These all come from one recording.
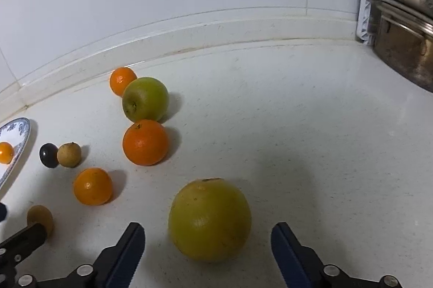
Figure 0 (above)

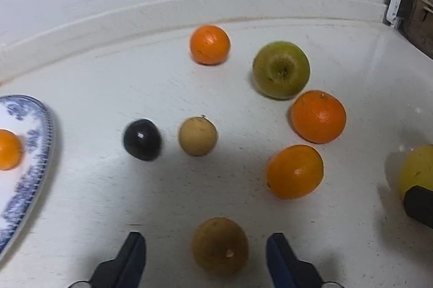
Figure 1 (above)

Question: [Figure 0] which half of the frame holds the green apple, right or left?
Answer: left

